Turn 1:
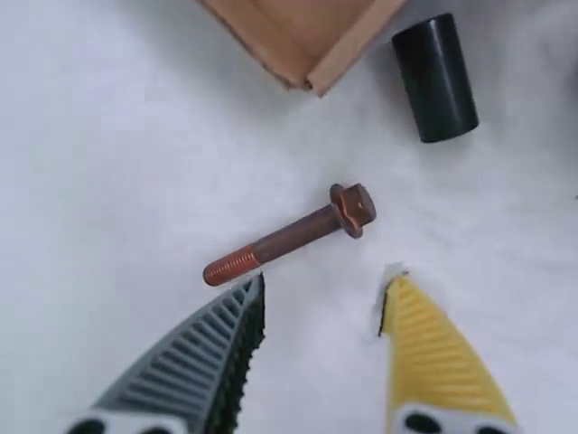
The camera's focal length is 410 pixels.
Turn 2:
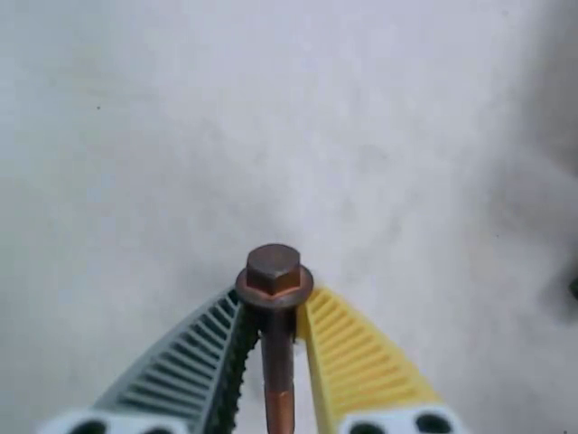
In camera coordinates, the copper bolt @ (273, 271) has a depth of 11.0 cm.
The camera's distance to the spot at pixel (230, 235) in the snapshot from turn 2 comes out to 15.9 cm.
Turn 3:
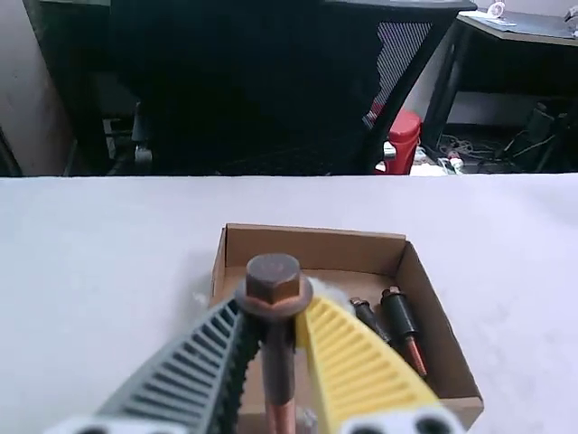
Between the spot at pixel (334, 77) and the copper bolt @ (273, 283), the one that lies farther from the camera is the spot at pixel (334, 77).
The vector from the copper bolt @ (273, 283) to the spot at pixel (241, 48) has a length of 56.9 cm.
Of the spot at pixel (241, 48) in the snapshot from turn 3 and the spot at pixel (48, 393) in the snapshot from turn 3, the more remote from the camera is the spot at pixel (241, 48) in the snapshot from turn 3.
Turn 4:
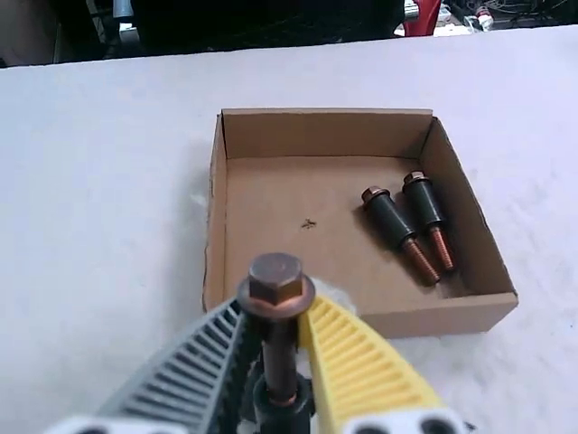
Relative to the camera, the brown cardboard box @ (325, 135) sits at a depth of 30.8 cm.
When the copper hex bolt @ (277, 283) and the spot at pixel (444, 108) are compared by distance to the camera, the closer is the copper hex bolt @ (277, 283).
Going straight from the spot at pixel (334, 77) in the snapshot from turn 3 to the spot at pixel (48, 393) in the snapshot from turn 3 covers 59.4 cm.
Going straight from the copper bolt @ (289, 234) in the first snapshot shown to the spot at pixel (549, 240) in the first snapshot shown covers 9.5 cm.
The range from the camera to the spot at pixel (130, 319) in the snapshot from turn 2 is 16.1 cm.
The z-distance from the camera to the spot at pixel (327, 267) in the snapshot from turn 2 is 15.7 cm.
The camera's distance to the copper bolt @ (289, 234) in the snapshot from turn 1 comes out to 15.9 cm.
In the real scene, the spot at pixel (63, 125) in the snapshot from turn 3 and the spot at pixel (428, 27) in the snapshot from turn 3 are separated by 130.0 cm, point to point.
